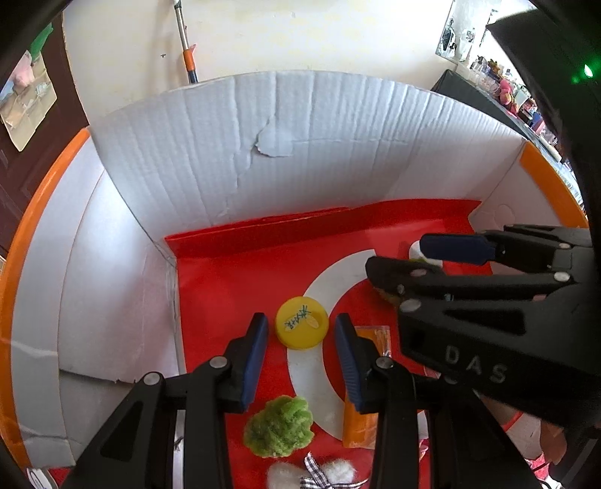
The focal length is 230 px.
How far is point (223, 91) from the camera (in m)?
0.069
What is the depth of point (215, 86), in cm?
6.6
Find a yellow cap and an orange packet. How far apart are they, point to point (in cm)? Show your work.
Yellow cap: at (301, 319), depth ≈ 12.0 cm
Orange packet: at (360, 428), depth ≈ 10.0 cm
Offset in the image plane ≈ 6.9 cm
Depth offset = 12.0 - 10.0 = 2.0 cm
Straight-line distance = sqrt(offset in the image plane^2 + depth offset^2) = sqrt(6.9^2 + 2.0^2) = 7.2 cm
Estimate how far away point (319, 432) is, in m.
0.105
